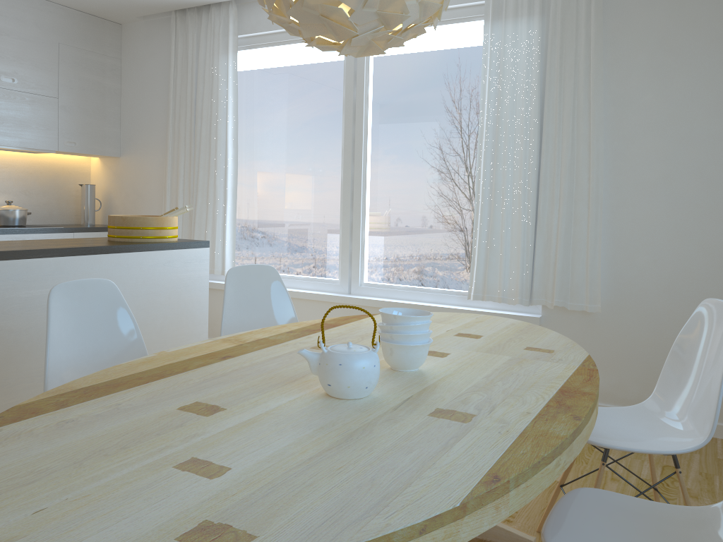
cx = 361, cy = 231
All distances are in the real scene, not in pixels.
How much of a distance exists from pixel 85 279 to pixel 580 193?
263cm

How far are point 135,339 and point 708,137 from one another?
117 inches

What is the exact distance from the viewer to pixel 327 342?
2.03 metres

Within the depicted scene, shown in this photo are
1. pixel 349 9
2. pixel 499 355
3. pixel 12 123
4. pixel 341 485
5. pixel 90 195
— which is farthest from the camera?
pixel 90 195

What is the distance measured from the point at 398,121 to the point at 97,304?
103 inches

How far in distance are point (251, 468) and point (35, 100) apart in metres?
4.60

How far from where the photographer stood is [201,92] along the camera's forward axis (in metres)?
4.91

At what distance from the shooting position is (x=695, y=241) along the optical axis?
334cm

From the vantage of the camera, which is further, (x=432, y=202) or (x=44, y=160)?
(x=44, y=160)

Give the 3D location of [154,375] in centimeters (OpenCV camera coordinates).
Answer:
(-53, 37, 160)

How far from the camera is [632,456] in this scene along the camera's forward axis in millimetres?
3011

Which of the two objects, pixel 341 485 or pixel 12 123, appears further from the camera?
pixel 12 123

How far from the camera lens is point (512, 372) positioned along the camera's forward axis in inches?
67.7

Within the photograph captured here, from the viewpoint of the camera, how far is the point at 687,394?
6.80 ft

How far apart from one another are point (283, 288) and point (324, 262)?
1.74 meters

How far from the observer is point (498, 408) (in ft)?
4.60

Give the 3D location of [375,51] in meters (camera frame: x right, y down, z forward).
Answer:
(0.04, -0.50, 1.72)

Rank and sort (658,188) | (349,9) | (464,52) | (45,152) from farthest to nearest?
(45,152) → (464,52) → (658,188) → (349,9)

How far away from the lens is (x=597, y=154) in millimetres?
3496

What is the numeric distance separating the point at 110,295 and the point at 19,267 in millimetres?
716

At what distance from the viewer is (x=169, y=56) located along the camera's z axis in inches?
204

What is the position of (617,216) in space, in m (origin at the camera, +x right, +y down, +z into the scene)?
(1.44, -0.09, 3.52)

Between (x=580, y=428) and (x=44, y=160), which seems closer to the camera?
(x=580, y=428)
